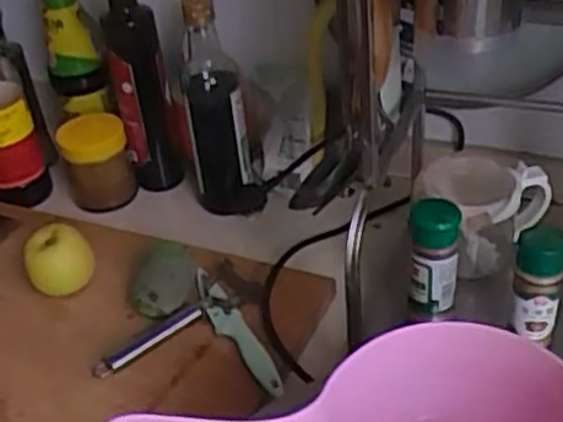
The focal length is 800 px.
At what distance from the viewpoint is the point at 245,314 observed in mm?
753

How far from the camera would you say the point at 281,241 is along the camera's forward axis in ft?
3.20

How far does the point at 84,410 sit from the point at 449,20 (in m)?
0.42

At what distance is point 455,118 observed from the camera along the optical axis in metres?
0.91

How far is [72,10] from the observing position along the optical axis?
3.082 feet

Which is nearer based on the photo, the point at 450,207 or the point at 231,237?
the point at 450,207

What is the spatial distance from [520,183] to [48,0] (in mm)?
573

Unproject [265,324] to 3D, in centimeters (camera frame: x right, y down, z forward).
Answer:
(-1.5, 10.5, 74.3)

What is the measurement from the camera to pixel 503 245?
0.78m

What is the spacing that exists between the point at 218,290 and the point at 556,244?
314 millimetres

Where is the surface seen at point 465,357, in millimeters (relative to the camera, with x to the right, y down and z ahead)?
(114, 91, 502)

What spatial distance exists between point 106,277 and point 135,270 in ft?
0.14

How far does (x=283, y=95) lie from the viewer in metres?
0.95

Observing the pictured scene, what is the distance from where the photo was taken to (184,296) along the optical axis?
0.76m

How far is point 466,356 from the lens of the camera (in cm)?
50.1

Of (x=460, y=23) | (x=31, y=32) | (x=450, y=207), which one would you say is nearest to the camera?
(x=460, y=23)

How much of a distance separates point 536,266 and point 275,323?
240 millimetres

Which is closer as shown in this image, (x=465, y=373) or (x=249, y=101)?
(x=465, y=373)

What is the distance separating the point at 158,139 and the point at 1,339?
323 millimetres

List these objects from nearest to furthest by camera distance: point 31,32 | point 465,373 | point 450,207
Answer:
point 465,373 → point 450,207 → point 31,32

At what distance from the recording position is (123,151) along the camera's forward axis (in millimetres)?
956

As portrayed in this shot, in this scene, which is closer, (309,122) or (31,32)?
(309,122)

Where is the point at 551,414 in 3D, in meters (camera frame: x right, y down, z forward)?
(0.166, 0.125, 0.498)
